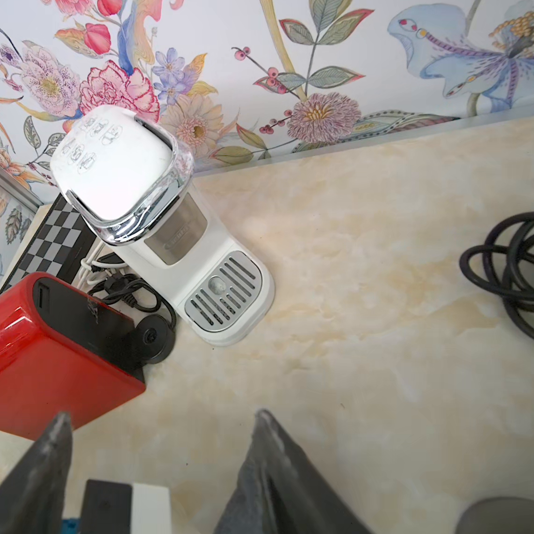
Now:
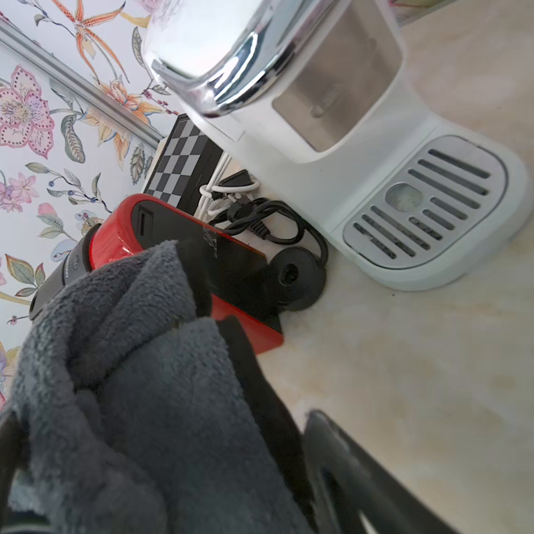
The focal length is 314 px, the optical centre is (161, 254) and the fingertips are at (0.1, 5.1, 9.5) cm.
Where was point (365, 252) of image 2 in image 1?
[197, 320]
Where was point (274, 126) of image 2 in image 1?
[146, 251]
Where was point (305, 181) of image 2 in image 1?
[161, 275]
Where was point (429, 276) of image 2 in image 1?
[229, 336]
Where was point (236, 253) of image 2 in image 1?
[111, 319]
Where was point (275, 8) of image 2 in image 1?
[149, 202]
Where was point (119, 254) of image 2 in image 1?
[23, 325]
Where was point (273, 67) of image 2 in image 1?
[147, 227]
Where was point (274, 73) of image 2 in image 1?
[147, 229]
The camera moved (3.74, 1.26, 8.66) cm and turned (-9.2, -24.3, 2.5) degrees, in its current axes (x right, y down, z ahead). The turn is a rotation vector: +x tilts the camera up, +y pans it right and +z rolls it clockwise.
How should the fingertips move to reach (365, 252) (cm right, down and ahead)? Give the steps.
Same point in image 1: (197, 320)
Lens distortion: small
With the camera's turn undone = (197, 320) rotated by (9.2, 24.3, -2.5) degrees = (348, 269)
Shift in x = 348 - 365 = -17 px
Pixels from centre = 348 - 161 = 187 px
Depth = (focal length * move right - pixels from centre * move ahead) / shift = (314 * 3.74 - 187 * 8.66) / (-17) = (1174.36 - 1619.42) / (-17) = -445.06 / (-17) = 26.2 cm
Right of the camera = (x - centre x) * depth / focal length = (365 - 161) * 26.2 / 314 = 17.0 cm
Down from the camera = (y - centre y) * depth / focal length = (252 - 254) * 26.2 / 314 = -0.2 cm
Offset = (right, down, depth) - fingertips = (17.0, -0.2, 26.2) - (0.1, 5.1, 9.5) = (16.9, -5.3, 16.7) cm
Between the fingers? no
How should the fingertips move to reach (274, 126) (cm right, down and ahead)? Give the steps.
Same point in image 1: (146, 251)
Lens distortion: small, but non-square pixels can throw off triangulation
Estimated depth: about 15.1 cm
Right of the camera: about 5.4 cm
Down from the camera: about -5.7 cm
Offset = (right, down, depth) - fingertips = (5.4, -5.7, 15.1) - (0.1, 5.1, 9.5) = (5.3, -10.8, 5.6) cm
Between the fingers? no
